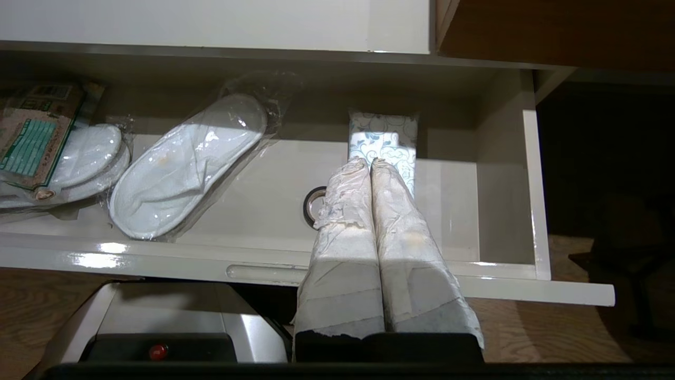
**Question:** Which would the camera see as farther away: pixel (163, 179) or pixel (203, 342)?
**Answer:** Pixel (203, 342).

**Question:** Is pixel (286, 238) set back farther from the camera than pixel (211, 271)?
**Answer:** Yes.

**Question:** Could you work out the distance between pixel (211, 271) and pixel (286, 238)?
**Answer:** 17.3 cm.

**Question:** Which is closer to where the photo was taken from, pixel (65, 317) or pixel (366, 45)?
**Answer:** Pixel (366, 45).

